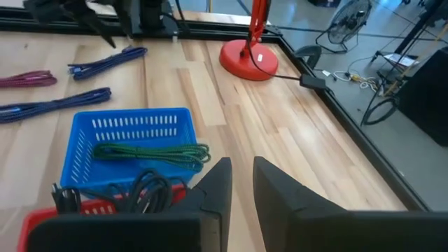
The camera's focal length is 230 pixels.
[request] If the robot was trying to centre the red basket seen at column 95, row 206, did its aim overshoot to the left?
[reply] no
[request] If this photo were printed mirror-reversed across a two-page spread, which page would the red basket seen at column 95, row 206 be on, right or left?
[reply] right
